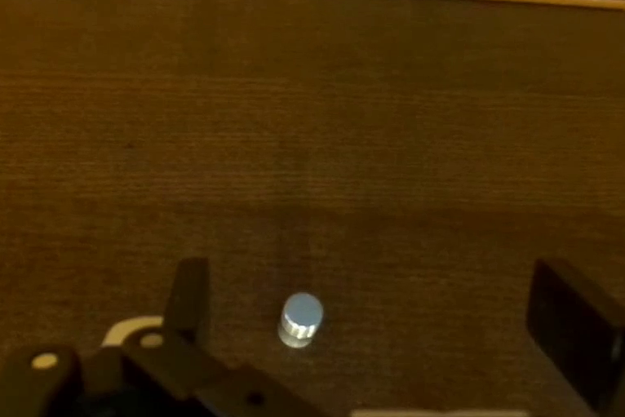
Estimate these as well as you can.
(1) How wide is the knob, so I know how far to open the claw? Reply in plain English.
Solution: Just about 1.2 cm.
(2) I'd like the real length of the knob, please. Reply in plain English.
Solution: Probably 1.9 cm.
